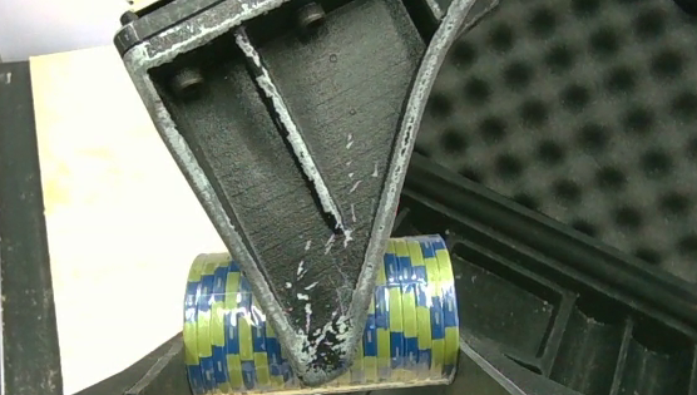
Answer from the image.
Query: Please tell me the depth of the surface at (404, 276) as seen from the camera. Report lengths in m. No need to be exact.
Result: 0.13 m.
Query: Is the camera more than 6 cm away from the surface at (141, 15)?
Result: Yes.
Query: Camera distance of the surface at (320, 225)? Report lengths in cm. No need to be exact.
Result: 12 cm.
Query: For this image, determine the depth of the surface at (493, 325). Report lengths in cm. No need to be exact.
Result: 43 cm.
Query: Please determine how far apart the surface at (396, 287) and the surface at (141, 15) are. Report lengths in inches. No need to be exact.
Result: 3 in.
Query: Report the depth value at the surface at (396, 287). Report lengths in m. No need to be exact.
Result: 0.13 m.
